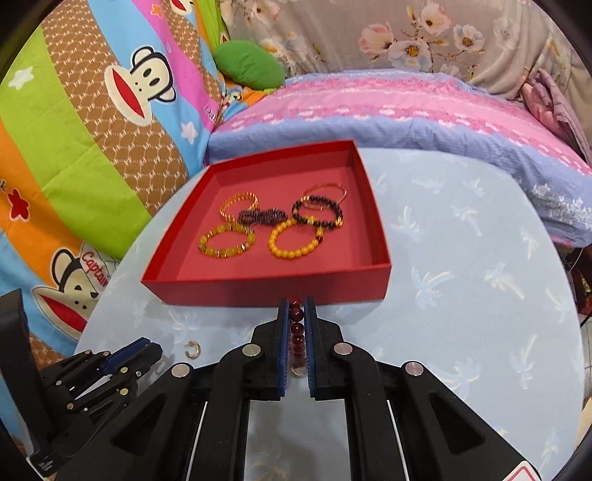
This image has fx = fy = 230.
What's the distance from my viewpoint to the point at (105, 205)? I need it in centimeters. 29.5 cm.
What's the range from the camera to the point at (329, 274)? I need it in centimeters. 16.1 cm.
Find the difference in distance from the camera, the point at (246, 54) versus the point at (151, 168). I need it in centimeters. 29.9 cm.
